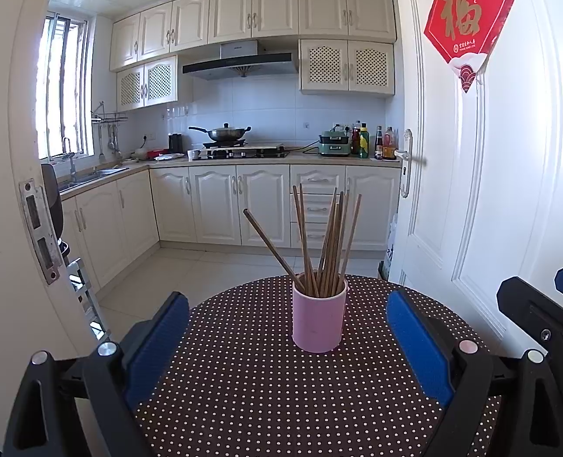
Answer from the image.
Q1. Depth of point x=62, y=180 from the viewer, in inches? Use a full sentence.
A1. Seen from the camera, point x=62, y=180 lies at a depth of 60.8 inches.

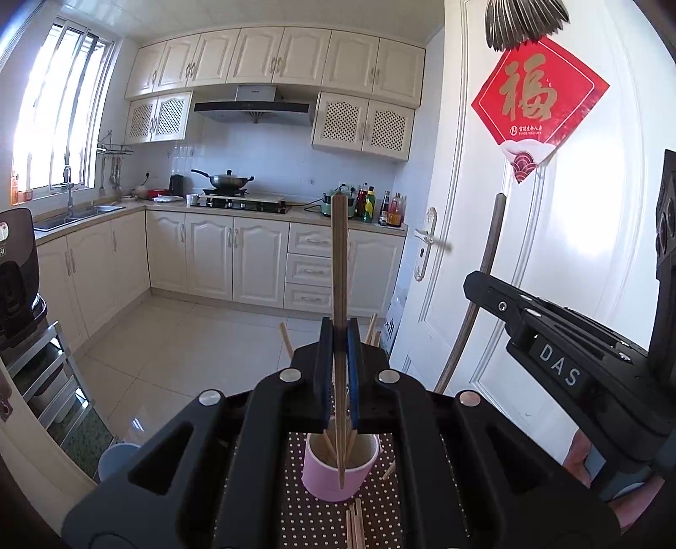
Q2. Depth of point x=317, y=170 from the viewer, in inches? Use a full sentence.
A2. Seen from the camera, point x=317, y=170 lies at a depth of 82.4 inches.

